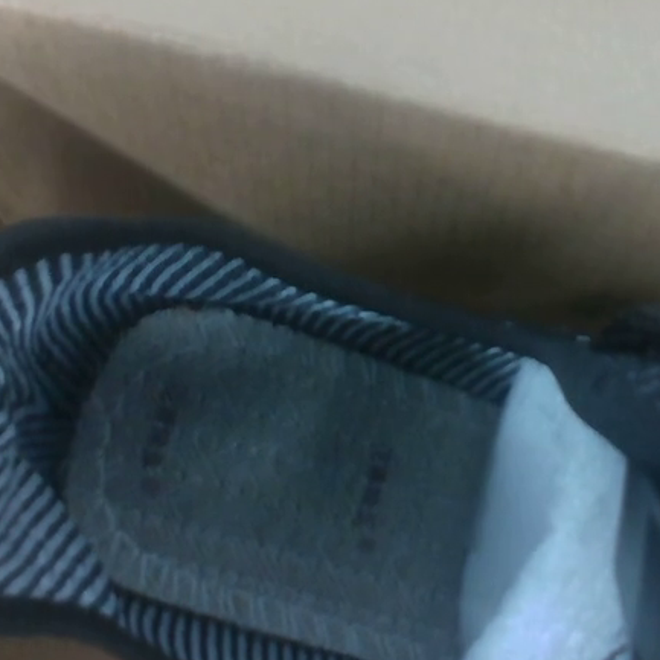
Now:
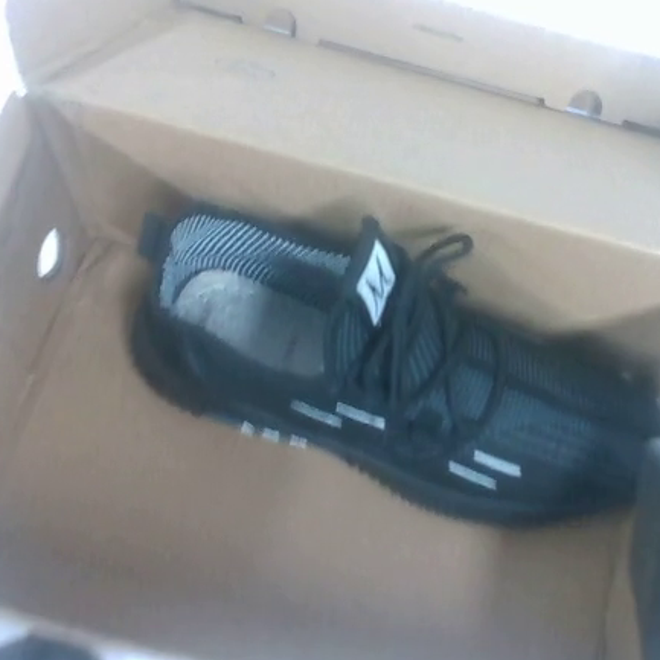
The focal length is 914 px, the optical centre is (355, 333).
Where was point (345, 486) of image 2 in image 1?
out of view
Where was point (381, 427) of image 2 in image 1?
out of view
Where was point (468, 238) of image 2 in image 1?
out of view
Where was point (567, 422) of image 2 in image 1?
out of view
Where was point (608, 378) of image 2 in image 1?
out of view
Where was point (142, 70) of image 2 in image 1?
out of view
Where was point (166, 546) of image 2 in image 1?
out of view
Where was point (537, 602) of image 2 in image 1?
out of view
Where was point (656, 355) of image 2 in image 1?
out of view
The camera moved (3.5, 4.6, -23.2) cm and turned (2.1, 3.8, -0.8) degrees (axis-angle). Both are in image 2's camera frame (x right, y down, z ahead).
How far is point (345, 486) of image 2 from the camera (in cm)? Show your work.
Same point in image 1: out of view, so can't triangulate
Depth by eye ~ 44.2 cm
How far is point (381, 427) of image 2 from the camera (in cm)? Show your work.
Same point in image 1: out of view, so can't triangulate
Depth by eye ~ 41.2 cm
